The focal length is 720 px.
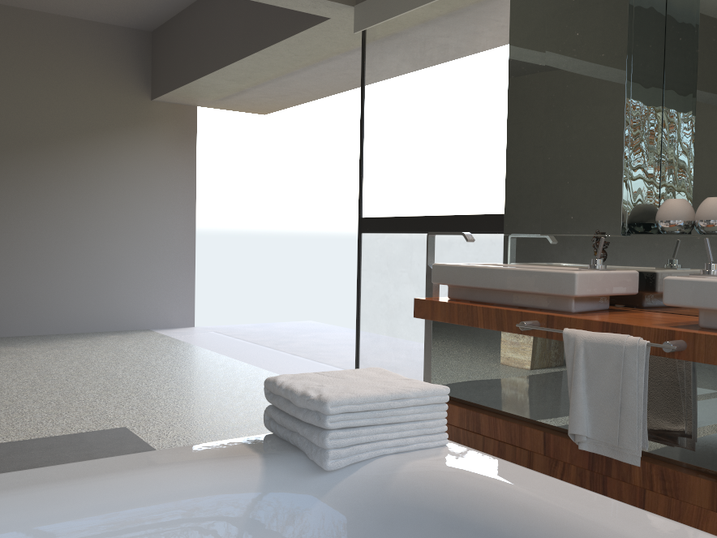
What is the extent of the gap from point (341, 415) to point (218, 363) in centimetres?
413

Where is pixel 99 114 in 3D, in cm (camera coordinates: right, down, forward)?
(-251, -149, 695)

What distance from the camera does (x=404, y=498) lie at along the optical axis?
1370mm

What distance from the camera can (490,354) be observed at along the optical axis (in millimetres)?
2729

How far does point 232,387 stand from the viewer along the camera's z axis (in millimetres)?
4554

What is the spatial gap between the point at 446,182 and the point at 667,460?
4.22 metres

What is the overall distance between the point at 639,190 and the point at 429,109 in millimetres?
3910

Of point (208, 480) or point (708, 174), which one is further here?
point (708, 174)

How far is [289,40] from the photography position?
4940 millimetres

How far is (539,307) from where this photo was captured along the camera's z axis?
2.60 m

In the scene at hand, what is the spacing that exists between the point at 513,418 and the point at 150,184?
18.1 ft

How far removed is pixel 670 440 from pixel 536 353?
55 cm

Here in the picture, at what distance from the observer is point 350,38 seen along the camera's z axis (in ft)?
16.0

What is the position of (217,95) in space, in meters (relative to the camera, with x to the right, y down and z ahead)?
(-1.35, -1.67, 6.90)

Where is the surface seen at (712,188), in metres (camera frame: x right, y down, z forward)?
(1.31, -0.30, 2.67)

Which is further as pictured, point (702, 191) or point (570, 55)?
point (570, 55)

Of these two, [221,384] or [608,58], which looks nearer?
[608,58]

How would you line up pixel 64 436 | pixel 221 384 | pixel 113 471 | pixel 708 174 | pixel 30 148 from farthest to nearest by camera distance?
pixel 30 148
pixel 221 384
pixel 64 436
pixel 708 174
pixel 113 471

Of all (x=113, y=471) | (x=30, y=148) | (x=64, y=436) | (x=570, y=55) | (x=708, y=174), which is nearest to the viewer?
(x=113, y=471)

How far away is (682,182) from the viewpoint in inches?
109

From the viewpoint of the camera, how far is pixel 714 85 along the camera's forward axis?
2.66m

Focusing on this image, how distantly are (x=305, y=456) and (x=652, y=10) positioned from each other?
88.9 inches

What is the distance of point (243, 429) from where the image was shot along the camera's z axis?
355 centimetres
